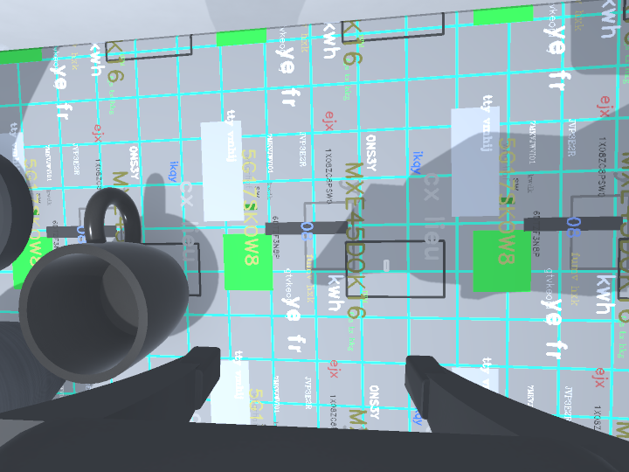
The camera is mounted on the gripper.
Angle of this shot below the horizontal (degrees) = 81
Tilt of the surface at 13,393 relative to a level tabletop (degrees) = 85
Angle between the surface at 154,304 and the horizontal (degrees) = 89
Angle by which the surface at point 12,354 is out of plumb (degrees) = 9
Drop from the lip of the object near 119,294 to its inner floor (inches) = 2
